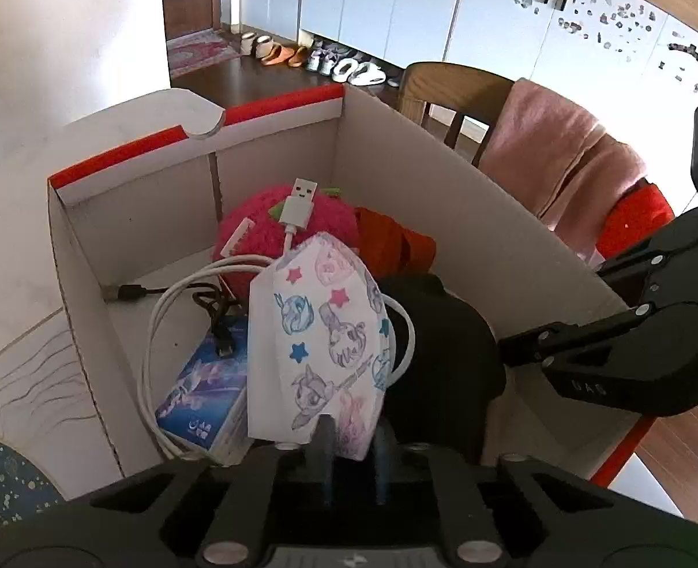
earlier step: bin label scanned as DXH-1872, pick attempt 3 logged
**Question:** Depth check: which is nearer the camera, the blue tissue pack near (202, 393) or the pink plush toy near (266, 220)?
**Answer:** the blue tissue pack

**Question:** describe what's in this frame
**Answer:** An open cardboard box on a table holds a cartoon-print face mask, white and black cables, a blue packet, a fuzzy pink item and a black item, with black gripper parts in view and a chair and shoes in the background.

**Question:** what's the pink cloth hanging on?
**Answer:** the back of the wooden chair

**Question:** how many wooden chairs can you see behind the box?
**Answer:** There is one wooden chair.

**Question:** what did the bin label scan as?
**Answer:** DXH-1872

